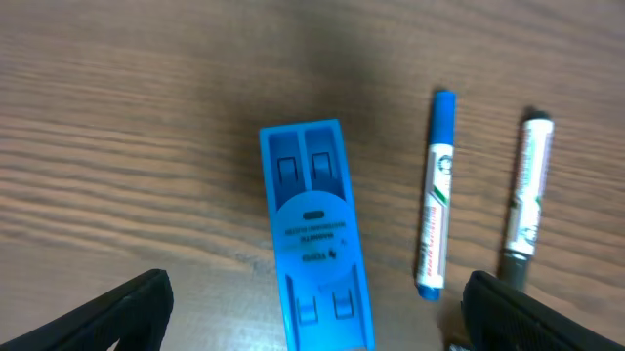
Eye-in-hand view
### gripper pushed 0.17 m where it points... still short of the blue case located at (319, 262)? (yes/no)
no

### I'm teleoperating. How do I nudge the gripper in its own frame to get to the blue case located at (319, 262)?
0.004 m to the right, 0.054 m down, 0.073 m forward

